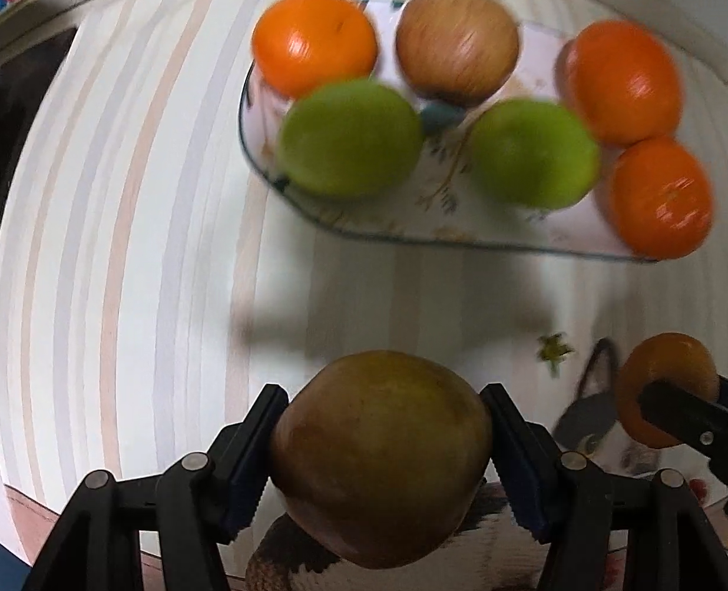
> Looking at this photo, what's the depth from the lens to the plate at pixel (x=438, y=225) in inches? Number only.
7.2
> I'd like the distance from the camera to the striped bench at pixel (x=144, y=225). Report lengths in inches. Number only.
7.6
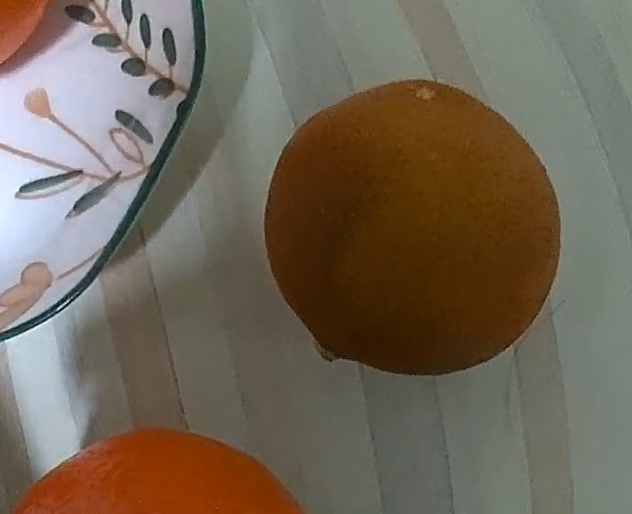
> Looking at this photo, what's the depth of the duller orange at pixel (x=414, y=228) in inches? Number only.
3.3
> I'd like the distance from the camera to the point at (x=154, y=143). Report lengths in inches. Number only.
4.5
